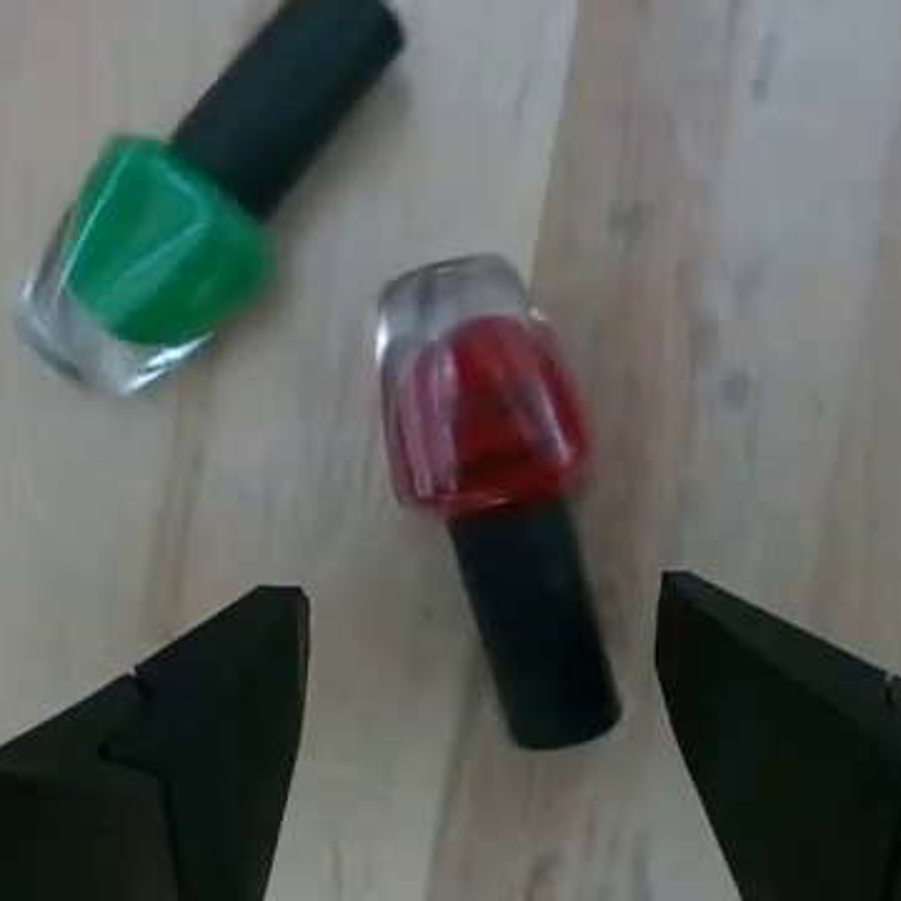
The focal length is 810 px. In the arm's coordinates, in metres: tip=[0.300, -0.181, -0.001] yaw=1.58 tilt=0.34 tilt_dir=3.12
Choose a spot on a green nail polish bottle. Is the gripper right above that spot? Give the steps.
Green nail polish bottle: pixel (178, 206)
Where the gripper would land: (479, 600)
Error right in the image ≈ -0.039 m
Error up in the image ≈ 0.050 m
Image right, in the arm's axes = (cos(yaw), sin(yaw)) = (cos(1.58), sin(1.58)) = (-0.009, 1.000)
Image up, in the arm's axes = (-sin(yaw), cos(yaw)) = (-1.000, -0.009)
Move = error right · image right + error up · image up = -0.039 · (-0.009, 1.000) + 0.050 · (-1.000, -0.009) = (-0.050, -0.039) m
New position = tip + move = (0.300, -0.181) + (-0.050, -0.039) = (0.250, -0.220) m
Length of the move = √((-0.050)² + (-0.039)²) = 0.063 m
Lined up (within 0.02 m)? 0.063 ≥ 0.02, so no
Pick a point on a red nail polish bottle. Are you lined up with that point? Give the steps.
Red nail polish bottle: pixel (496, 489)
Where the gripper would land: (479, 600)
Error right in the image ≈ 0.001 m
Error up in the image ≈ 0.015 m
Image right, in the arm's axes = (cos(yaw), sin(yaw)) = (cos(1.58), sin(1.58)) = (-0.009, 1.000)
Image up, in the arm's axes = (-sin(yaw), cos(yaw)) = (-1.000, -0.009)
Move = error right · image right + error up · image up = 0.001 · (-0.009, 1.000) + 0.015 · (-1.000, -0.009) = (-0.015, 0.001) m
New position = tip + move = (0.300, -0.181) + (-0.015, 0.001) = (0.285, -0.180) m
Length of the move = √((-0.015)² + 0.001²) = 0.015 m
Lined up (within 0.02 m)? 0.015 < 0.02, so yes
